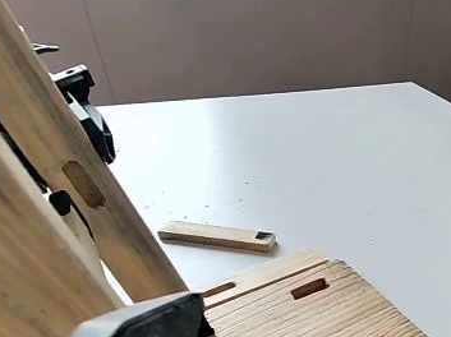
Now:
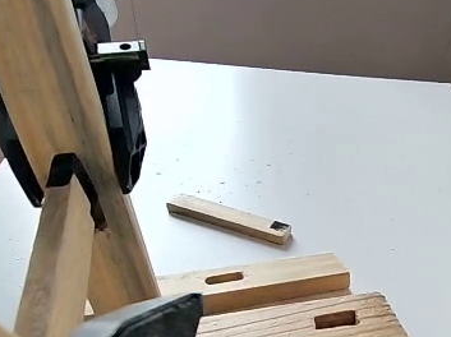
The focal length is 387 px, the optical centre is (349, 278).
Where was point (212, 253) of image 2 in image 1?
[206, 269]
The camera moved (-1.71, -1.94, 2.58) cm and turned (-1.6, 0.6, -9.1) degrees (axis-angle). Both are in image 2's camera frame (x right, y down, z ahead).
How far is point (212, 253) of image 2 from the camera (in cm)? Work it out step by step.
Same point in image 1: (206, 269)
Lens distortion: small
Corrected for the turn = (206, 269) rotated by (1.6, -0.6, 9.1) degrees = (205, 235)
Parallax in y = 235 - 253 = -18 px
Pixels from centre = 235 - 278 = -43 px
Depth = (focal length · move down - pixels from centre · move ahead) / parallax = (387 · (-1.94) - (-43) · 2.58) / (-18) = (-750.78 - (-110.94)) / (-18) = -639.84 / (-18) = 35.5 cm
